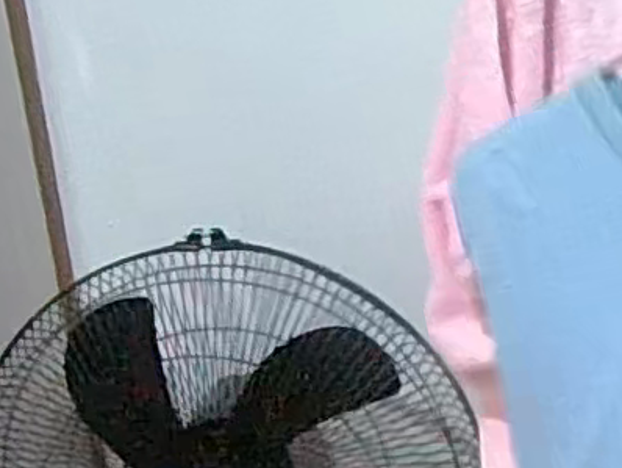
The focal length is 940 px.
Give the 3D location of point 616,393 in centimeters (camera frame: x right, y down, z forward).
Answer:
(11.1, 5.8, 36.3)

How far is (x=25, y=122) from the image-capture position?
98.6cm

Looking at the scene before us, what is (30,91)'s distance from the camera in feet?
3.26

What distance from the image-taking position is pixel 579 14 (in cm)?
46.8

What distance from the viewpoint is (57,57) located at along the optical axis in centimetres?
102.1

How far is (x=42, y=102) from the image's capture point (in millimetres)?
1021

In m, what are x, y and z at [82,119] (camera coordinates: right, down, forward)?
(-0.263, -0.131, 1.059)

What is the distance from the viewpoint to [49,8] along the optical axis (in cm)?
100.1

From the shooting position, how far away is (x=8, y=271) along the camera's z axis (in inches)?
37.79

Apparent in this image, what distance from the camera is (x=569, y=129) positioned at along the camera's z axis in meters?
0.36

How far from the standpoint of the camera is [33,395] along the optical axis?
0.79m

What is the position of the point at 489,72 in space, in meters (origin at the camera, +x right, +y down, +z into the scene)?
(0.088, -0.080, 0.481)
